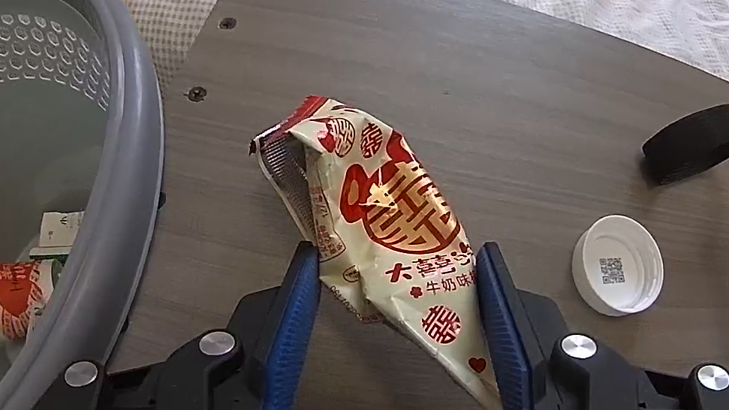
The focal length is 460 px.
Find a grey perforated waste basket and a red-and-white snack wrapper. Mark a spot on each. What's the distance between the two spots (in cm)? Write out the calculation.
Grey perforated waste basket: pixel (0, 95), depth: about 22.5 cm
Red-and-white snack wrapper: pixel (396, 254), depth: about 11.6 cm
Gap in the image plane: about 27.5 cm
Depth gap = 22.5 - 11.6 = 10.9 cm
Distance = sqrt(gap in the image plane^2 + depth gap^2) = sqrt(27.5^2 + 10.9^2) = 29.6 cm
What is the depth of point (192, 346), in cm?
7.4
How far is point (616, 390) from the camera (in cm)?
6.4
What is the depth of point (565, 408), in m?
0.066
